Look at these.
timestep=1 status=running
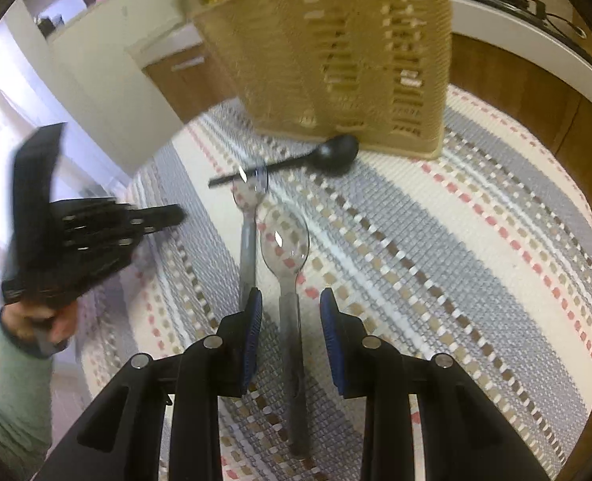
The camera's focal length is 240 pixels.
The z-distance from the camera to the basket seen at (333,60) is twelve centimetres.
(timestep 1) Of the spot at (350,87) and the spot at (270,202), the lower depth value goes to the spot at (350,87).
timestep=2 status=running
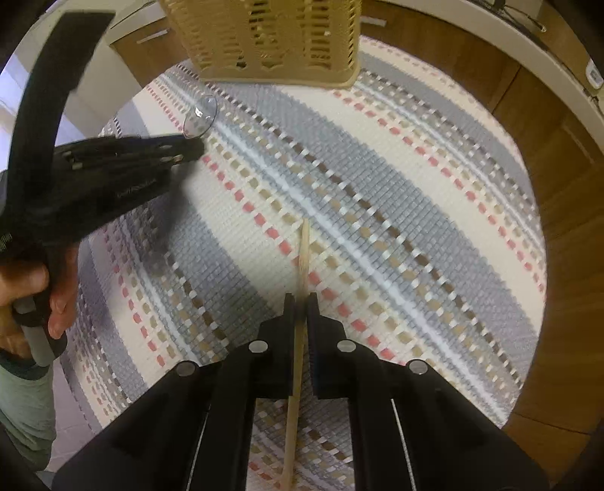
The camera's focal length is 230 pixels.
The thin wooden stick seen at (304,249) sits fourteen centimetres from the camera.
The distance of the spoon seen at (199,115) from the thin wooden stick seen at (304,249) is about eighteen centimetres.
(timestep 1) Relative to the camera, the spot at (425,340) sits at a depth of twelve centimetres.
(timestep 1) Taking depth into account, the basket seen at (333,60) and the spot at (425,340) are eighteen centimetres apart.
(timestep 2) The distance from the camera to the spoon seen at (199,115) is nineteen centimetres.
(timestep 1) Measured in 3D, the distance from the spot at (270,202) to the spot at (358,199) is seven centimetres.
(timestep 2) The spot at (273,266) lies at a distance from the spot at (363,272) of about six centimetres.
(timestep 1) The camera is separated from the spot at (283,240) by eighteen centimetres.
